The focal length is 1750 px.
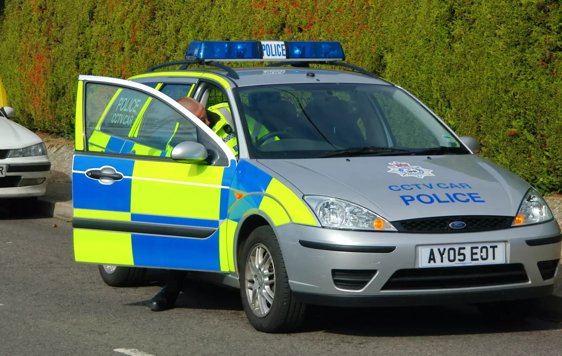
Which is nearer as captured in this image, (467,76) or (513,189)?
(513,189)

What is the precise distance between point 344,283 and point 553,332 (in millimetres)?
1851

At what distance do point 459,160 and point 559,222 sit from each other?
188 inches

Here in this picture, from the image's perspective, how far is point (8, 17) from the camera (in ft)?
133

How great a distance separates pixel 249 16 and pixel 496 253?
48.6 feet

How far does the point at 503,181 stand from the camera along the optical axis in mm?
10645

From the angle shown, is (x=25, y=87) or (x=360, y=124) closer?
(x=360, y=124)

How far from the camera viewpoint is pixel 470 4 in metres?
17.7

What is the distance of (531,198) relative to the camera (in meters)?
10.4

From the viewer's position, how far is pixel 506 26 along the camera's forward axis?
16752 millimetres

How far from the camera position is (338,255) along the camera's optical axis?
31.0ft

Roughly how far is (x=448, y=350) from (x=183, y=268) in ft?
7.08

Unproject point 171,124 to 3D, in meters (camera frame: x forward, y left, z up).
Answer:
(11.97, 0.75, 0.37)

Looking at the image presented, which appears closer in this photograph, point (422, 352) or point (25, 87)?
point (422, 352)

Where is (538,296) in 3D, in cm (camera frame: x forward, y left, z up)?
(1016, -150, -69)

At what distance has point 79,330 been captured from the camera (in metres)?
10.9

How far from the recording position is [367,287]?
31.4ft

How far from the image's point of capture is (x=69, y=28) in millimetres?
35251

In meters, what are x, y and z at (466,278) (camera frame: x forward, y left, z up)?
(9.73, -1.03, -0.56)

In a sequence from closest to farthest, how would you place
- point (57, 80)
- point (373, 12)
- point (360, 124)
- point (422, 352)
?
point (422, 352)
point (360, 124)
point (373, 12)
point (57, 80)

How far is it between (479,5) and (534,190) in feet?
23.1

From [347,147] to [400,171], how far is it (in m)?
0.90

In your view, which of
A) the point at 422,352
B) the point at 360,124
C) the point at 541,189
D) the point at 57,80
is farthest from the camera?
the point at 57,80
